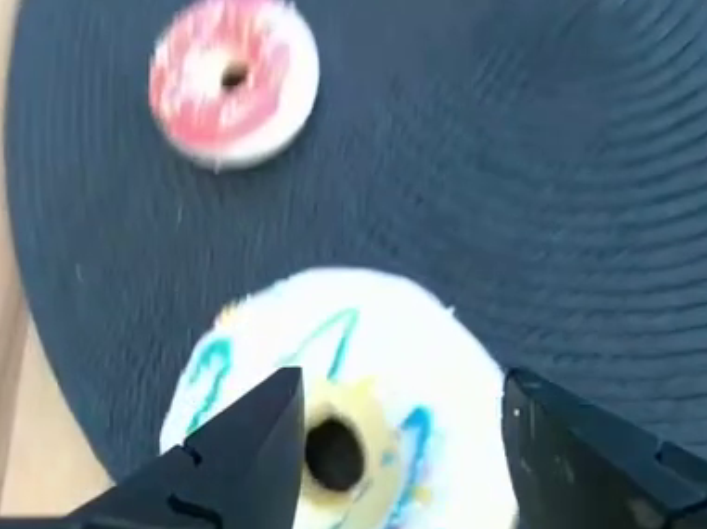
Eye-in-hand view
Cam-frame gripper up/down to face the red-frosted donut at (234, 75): up
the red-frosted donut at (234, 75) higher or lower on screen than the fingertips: higher
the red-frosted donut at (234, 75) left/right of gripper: left
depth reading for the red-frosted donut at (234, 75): 15.8 centimetres
